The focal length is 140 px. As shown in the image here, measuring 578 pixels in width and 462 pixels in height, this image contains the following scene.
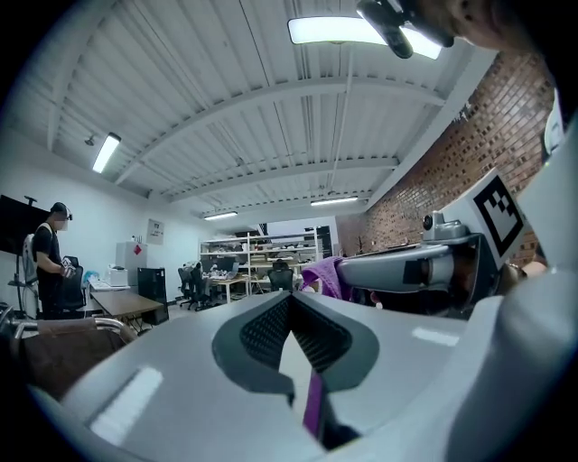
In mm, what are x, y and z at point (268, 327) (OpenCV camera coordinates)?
(-15, 72, 77)

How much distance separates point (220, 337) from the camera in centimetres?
4.8

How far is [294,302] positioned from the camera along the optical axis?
97 mm

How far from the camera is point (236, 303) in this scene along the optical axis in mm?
84

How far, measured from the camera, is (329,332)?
65 mm

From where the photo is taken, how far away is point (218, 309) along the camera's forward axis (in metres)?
0.072

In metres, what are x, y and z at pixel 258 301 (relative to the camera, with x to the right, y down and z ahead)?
(-0.023, 0.059, 0.087)

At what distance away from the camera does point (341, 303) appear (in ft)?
0.277

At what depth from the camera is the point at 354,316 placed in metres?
0.065

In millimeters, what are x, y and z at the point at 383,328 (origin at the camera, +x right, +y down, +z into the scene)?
(46, 54, 49)

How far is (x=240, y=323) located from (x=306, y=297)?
52mm

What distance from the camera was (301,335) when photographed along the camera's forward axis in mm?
87

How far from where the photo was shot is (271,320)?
79 mm
